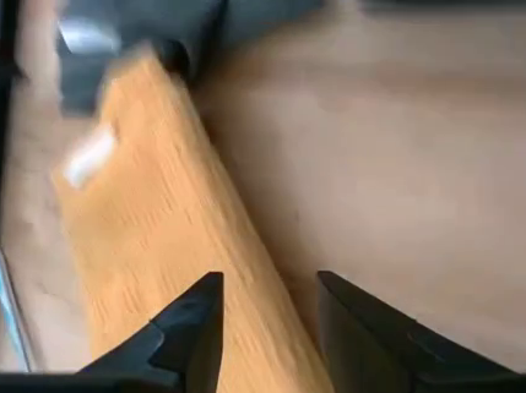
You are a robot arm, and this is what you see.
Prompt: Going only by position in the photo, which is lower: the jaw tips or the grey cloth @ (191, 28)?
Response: The jaw tips.

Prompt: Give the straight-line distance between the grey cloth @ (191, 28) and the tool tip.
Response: 15.7 cm.

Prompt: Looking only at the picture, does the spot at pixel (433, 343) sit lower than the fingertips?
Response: Yes.

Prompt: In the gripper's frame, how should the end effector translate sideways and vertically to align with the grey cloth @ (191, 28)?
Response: Left by 3.4 cm, then up by 7.7 cm.

